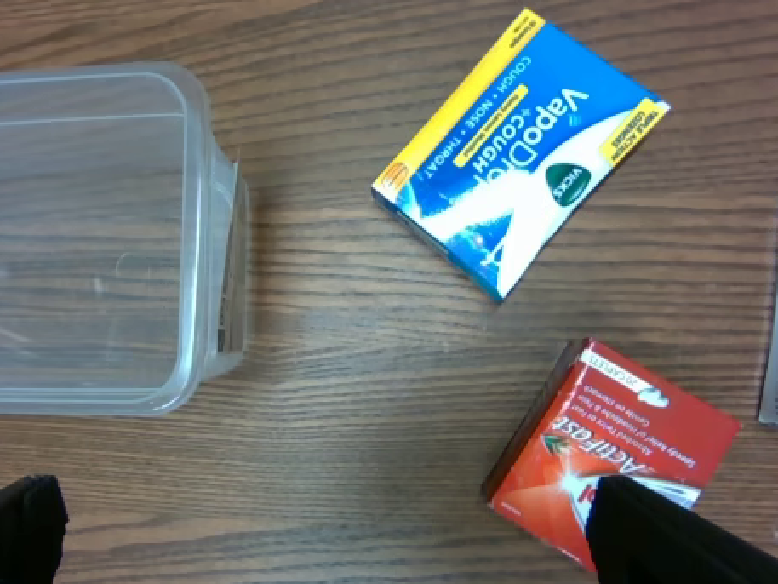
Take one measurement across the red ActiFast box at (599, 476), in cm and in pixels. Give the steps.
Physical size ≈ 8.3 cm
Opposite edges: (557, 548), (659, 378)
Apparent size = √((659 - 557)² + (548 - 378)²) = 198 px
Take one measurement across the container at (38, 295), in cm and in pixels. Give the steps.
Physical size ≈ 13.3 cm
Opposite edges: (12, 74), (12, 412)
Apparent size = 412 - 74 = 338 px
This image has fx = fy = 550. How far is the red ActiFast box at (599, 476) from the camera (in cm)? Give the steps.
Distance from the camera = focal length · physical size / apparent size = 550 · 8.3 / 198 = 23.1 cm
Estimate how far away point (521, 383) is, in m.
0.272
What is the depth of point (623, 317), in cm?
26.6
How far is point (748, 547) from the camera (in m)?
0.066
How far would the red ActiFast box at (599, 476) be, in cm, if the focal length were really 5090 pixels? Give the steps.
Distance from the camera = focal length · physical size / apparent size = 5090 · 8.3 / 198 = 213.4 cm
